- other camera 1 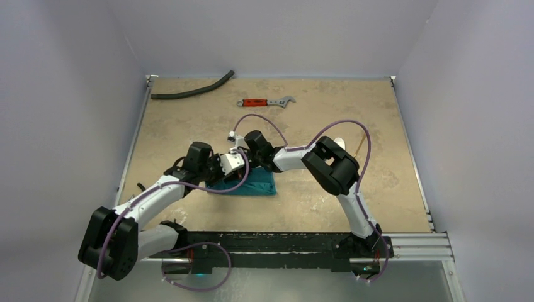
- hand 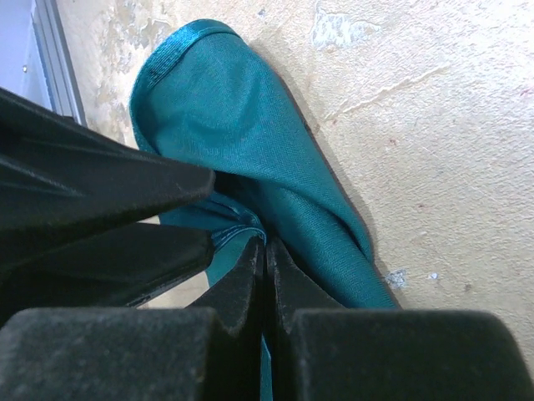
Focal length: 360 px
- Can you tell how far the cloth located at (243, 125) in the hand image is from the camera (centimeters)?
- Around 13.2 cm
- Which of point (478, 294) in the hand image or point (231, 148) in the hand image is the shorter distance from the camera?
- Point (478, 294) in the hand image
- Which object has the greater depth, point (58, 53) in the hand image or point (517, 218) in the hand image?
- Point (58, 53) in the hand image
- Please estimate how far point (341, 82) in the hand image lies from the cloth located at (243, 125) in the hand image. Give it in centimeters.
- Around 3.7 cm
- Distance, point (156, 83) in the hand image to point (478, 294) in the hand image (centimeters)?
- Around 13.6 cm
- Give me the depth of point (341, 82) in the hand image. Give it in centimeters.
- Around 12.5 cm
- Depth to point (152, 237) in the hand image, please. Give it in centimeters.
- Around 13.1 cm
